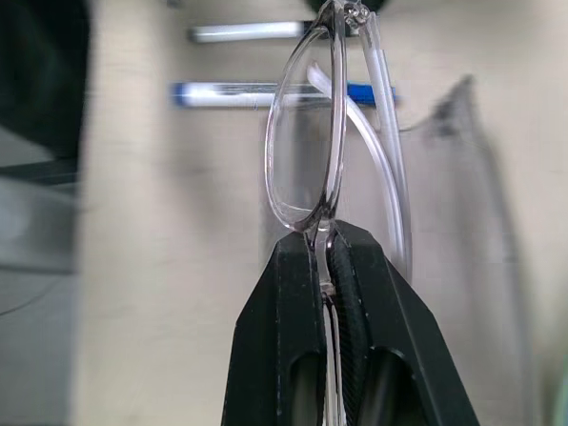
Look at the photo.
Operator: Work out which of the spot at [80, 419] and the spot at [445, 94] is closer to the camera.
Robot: I'd say the spot at [80, 419].
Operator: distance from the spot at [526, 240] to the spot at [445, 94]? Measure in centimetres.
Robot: They're about 9.2 centimetres apart.
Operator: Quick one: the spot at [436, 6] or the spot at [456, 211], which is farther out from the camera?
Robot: Farther: the spot at [436, 6]
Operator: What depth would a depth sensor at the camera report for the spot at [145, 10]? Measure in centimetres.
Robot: I'd estimate 26.0 centimetres.
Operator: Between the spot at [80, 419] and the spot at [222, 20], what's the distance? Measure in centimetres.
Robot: It's about 25.0 centimetres.
